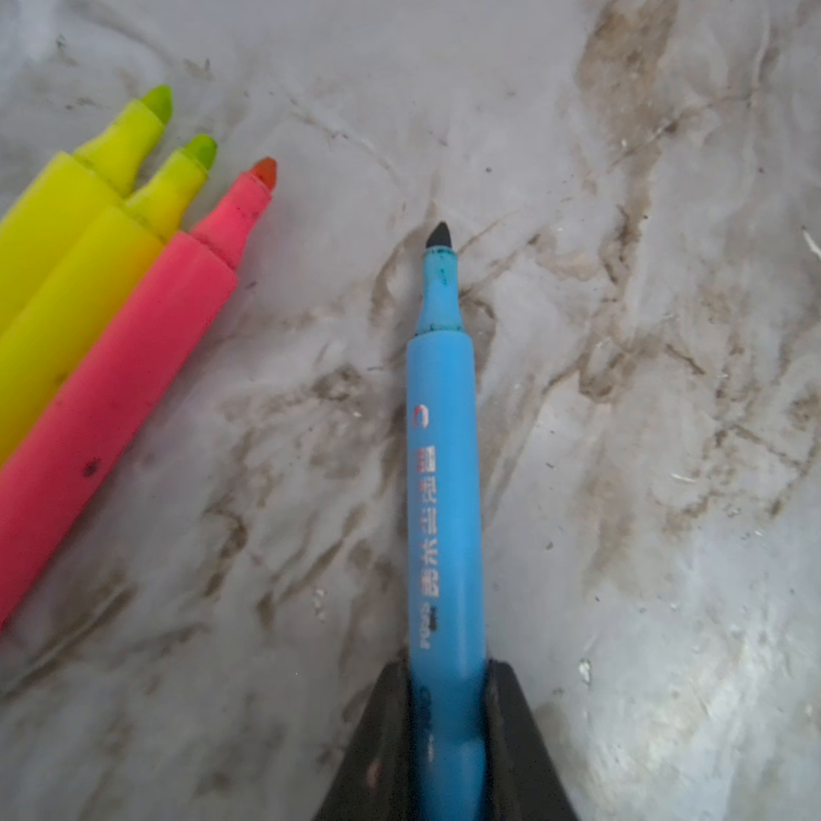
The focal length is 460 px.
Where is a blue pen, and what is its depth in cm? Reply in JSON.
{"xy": [446, 591], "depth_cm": 8.8}
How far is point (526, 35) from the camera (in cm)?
12.3
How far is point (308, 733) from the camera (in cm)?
9.7
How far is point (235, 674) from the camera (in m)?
0.10
